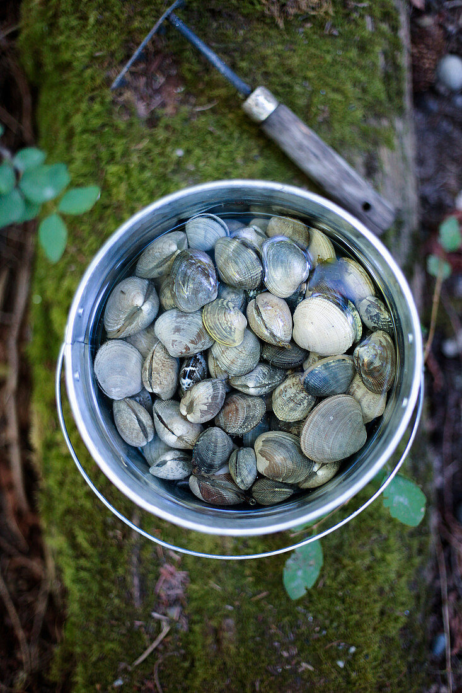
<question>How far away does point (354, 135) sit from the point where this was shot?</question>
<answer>45.0 cm.</answer>
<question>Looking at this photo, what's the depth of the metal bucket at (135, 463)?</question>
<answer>The metal bucket at (135, 463) sits about 37.8 cm away.</answer>
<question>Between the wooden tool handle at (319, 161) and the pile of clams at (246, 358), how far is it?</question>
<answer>My estimate is 17.0 cm.</answer>
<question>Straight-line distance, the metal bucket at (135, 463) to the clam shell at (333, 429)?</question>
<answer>Estimated: 13.5 cm.</answer>
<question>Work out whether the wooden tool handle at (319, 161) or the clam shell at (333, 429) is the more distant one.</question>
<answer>The wooden tool handle lies farther out.</answer>
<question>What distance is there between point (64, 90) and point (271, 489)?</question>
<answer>Straight line: 36.1 cm.</answer>
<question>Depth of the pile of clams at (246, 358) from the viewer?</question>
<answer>Depth: 37.5 cm.</answer>
